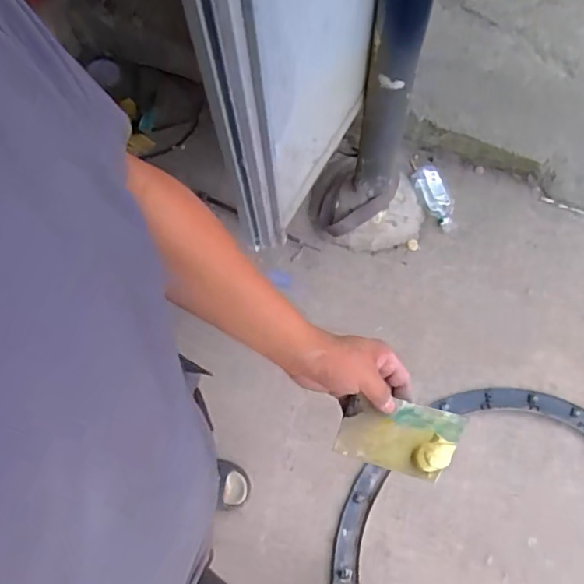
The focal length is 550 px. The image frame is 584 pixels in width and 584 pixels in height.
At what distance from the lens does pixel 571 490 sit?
1400mm

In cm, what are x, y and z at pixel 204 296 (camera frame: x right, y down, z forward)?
(-8.4, 0.4, 55.2)

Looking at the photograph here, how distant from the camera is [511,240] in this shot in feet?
5.439

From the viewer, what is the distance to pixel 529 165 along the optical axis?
168.3 cm

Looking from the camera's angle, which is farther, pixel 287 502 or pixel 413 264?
pixel 413 264

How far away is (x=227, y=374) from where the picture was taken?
1589mm

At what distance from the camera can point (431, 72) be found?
1549mm

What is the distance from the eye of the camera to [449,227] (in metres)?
1.694

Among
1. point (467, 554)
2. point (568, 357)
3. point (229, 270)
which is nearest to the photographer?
point (229, 270)

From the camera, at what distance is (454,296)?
165.0cm

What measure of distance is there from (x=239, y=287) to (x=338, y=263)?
45.67 inches

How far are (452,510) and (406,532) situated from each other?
0.135 m

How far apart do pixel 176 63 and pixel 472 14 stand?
96.7cm

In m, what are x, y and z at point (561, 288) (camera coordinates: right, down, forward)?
(0.818, -0.011, 1.601)

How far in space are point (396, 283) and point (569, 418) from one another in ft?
2.033

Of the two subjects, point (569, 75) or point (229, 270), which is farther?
point (569, 75)

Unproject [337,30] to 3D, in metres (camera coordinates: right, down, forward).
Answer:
(0.083, -0.473, 0.992)

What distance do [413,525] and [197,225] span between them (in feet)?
3.848

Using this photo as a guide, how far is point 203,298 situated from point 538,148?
144.0cm

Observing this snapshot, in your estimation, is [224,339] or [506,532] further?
[224,339]

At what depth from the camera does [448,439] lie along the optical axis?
0.564 metres

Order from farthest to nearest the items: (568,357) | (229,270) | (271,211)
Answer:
(568,357) > (271,211) > (229,270)

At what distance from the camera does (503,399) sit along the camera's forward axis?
1500 mm
